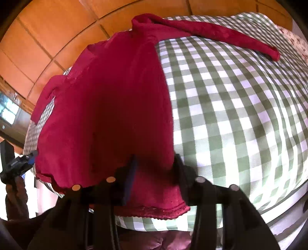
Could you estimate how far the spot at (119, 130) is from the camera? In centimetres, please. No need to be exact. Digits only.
14
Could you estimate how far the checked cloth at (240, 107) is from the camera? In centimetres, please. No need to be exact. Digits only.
12
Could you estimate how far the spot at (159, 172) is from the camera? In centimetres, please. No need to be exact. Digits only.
11
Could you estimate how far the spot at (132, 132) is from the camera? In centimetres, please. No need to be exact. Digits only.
14
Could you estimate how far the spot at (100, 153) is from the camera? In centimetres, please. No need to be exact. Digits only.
14
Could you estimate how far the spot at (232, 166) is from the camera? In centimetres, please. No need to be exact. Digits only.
10
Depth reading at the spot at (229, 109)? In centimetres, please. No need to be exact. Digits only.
12
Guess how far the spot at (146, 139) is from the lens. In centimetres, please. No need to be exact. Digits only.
13
